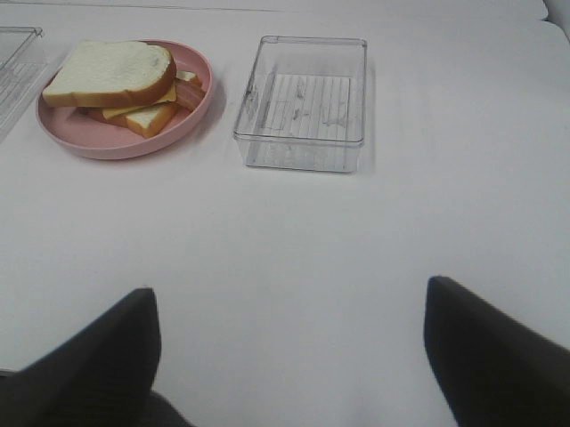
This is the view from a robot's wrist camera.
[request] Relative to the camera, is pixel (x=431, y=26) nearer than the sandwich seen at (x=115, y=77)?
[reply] No.
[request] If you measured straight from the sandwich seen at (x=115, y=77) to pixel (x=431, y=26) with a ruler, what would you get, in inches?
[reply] 17.3 in.
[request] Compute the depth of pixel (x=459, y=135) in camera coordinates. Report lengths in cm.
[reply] 50.0 cm.
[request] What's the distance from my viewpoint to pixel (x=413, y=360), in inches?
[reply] 13.5 in.
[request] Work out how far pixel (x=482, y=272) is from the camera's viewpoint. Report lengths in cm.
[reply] 38.9 cm.
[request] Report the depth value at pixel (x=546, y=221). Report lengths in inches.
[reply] 16.6 in.
